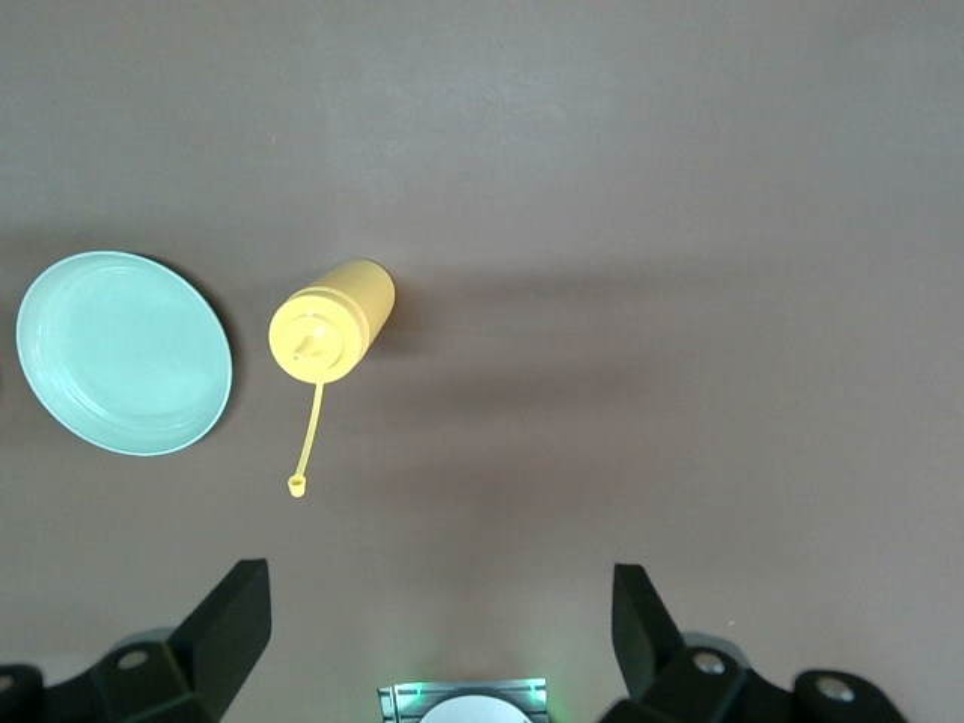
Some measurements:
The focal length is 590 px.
[request] I need to know whether the yellow squeeze bottle @ (323, 330) is less than 20in from the hand's fingertips.
[reply] Yes.
